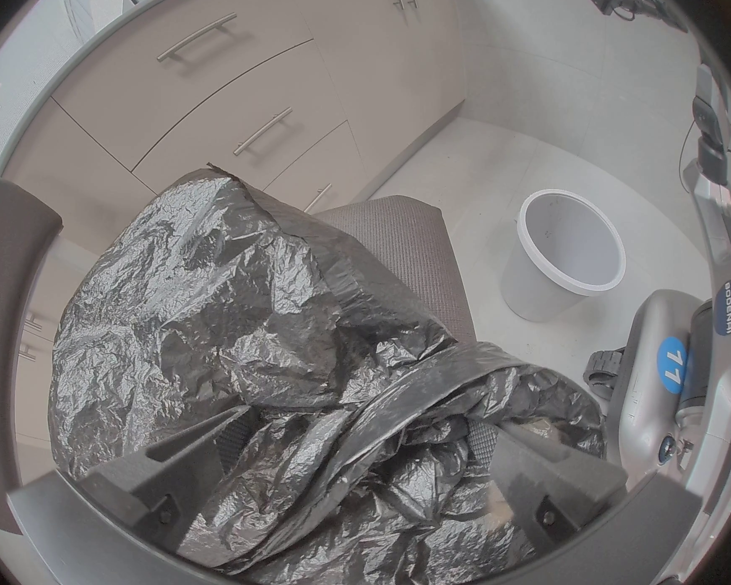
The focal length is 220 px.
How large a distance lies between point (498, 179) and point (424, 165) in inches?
12.00

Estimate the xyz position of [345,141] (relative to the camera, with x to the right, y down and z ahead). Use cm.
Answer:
(-4.9, -41.4, 52.9)

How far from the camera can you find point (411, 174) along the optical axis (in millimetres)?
827

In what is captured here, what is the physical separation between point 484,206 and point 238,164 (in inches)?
28.92

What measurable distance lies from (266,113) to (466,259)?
0.622 m

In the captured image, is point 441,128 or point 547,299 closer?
point 547,299

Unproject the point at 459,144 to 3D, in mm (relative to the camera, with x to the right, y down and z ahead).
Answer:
(434, -680, 852)

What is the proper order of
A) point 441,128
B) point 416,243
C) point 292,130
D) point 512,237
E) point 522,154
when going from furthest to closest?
1. point 441,128
2. point 522,154
3. point 512,237
4. point 292,130
5. point 416,243

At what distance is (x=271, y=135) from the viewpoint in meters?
0.379

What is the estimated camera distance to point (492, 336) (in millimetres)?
504

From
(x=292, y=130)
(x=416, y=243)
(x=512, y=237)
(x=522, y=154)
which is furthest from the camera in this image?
(x=522, y=154)

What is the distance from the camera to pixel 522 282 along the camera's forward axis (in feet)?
1.327

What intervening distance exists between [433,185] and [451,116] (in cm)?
59.5

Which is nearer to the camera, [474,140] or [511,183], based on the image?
[511,183]

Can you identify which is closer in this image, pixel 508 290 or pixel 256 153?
pixel 256 153

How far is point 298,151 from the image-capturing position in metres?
0.448

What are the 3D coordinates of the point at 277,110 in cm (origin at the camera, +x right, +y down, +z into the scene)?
(-17.6, -38.4, 35.5)

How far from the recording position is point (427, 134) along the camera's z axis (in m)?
0.880

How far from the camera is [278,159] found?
16.66 inches

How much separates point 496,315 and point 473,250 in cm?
21.2

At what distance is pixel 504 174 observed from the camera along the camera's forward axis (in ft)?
2.350

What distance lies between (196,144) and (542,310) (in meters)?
0.780

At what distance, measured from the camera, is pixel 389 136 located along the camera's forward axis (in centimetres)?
63.7
